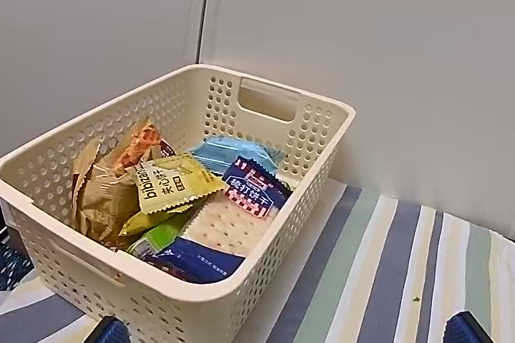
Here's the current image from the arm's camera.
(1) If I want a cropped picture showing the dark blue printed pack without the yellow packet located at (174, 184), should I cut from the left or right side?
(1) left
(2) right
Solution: (1)
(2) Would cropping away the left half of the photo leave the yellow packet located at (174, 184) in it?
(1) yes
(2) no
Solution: (2)
